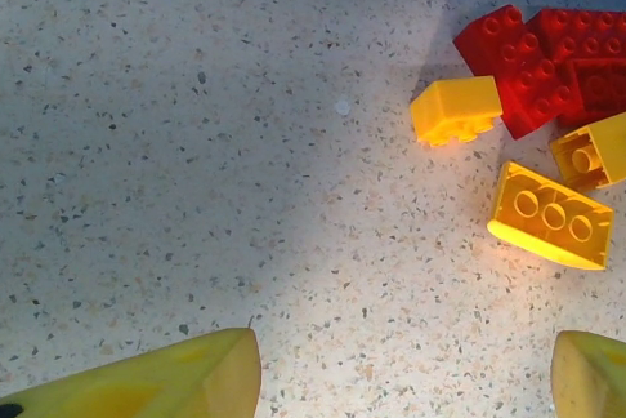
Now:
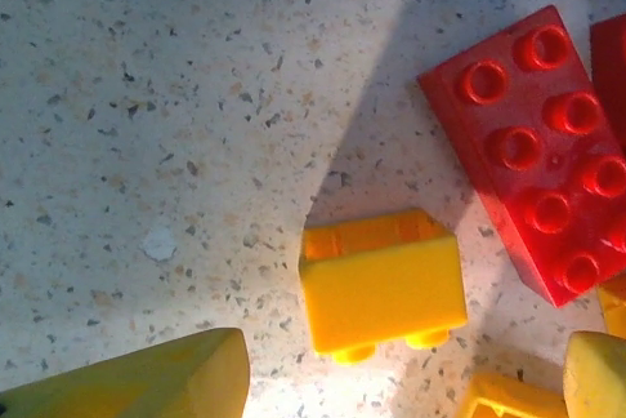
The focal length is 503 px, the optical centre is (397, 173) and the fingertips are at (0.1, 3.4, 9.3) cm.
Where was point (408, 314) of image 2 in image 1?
[476, 105]
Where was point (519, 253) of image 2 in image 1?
[513, 109]
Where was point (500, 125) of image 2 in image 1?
[500, 43]
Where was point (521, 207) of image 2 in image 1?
[513, 79]
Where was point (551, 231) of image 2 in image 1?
[528, 87]
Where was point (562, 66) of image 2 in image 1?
[519, 24]
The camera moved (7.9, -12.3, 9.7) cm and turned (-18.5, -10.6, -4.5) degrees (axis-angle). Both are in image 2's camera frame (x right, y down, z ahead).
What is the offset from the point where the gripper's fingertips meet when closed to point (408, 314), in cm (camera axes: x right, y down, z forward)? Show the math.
Match in image 1: (476, 105)
Lens distortion: small
Corrected for the turn = (476, 105) rotated by (18.5, 10.6, 4.5) degrees = (603, -72)
Disparity in y = -72 − 314 = -386 px
Pixels from centre = -72 − 173 = -245 px
Depth = (focal length × move down − pixels from centre × move ahead) / disparity = (503 × (-12.3) − (-245) × 9.7) / (-386) = (-6186.9 − (-2376.5)) / (-386) = -3810.4 / (-386) = 9.9 cm
Right of the camera = (x − centre x) × depth / focal length = (408 − 397) × 9.9 / 503 = 0.2 cm
Down from the camera = (y − centre y) × depth / focal length = (314 − 173) × 9.9 / 503 = 2.8 cm
From the fingertips = (right, down, depth) − fingertips = (0.2, 2.8, 9.9) − (0.1, 3.4, 9.3) = (0.1, -0.6, 0.6) cm
Between the fingers? maybe
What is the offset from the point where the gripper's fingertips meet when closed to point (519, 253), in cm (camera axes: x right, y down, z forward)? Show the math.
Match in image 1: (513, 109)
Lens distortion: small
Corrected for the turn = (513, 109) rotated by (18.5, 10.6, 4.5) degrees = (648, -65)
Disparity in y = -65 − 253 = -318 px
Pixels from centre = -65 − 173 = -238 px
Depth = (focal length × move down − pixels from centre × move ahead) / disparity = (503 × (-12.3) − (-238) × 9.7) / (-318) = (-6186.9 − (-2308.6)) / (-318) = -3878.3 / (-318) = 12.2 cm
Right of the camera = (x − centre x) × depth / focal length = (519 − 397) × 12.2 / 503 = 3.0 cm
Down from the camera = (y − centre y) × depth / focal length = (253 − 173) × 12.2 / 503 = 1.9 cm
From the fingertips = (right, down, depth) − fingertips = (3.0, 1.9, 12.2) − (0.1, 3.4, 9.3) = (2.9, -1.5, 2.9) cm
Between the fingers? no
